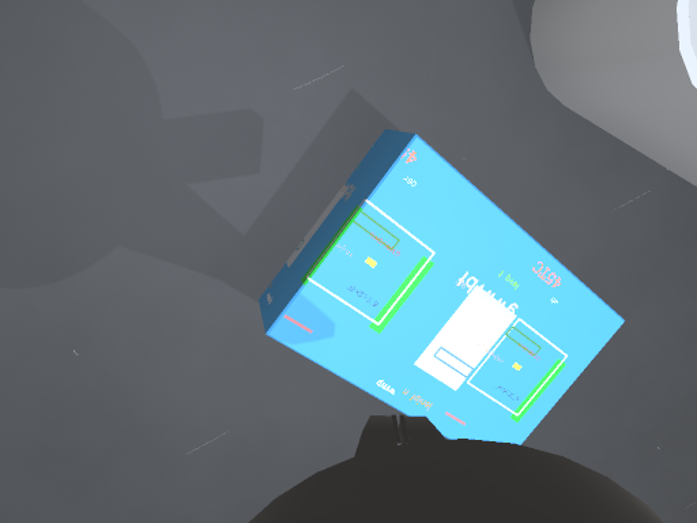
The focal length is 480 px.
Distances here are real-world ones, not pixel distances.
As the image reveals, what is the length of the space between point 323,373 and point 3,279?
0.138m

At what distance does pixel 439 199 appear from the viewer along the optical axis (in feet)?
0.593

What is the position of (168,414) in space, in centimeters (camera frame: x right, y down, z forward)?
(-8.2, 7.0, 21.9)

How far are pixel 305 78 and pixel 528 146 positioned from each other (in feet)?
0.354

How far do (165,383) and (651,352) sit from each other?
0.886 feet

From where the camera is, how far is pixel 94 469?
0.218m

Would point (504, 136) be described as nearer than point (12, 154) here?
No

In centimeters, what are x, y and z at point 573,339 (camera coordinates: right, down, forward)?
(10.2, 3.6, 21.9)

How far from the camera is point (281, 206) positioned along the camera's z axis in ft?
0.667

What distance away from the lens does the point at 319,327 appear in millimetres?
185

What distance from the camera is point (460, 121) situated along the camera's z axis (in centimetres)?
21.2

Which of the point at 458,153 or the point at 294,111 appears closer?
the point at 294,111

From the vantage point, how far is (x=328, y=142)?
0.657ft

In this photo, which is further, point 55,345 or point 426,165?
point 55,345

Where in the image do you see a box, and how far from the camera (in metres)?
[436, 298], 0.194 metres

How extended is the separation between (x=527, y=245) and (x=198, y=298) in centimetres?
14.0

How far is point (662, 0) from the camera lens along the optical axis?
0.146 metres

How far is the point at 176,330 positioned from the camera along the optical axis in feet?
0.683
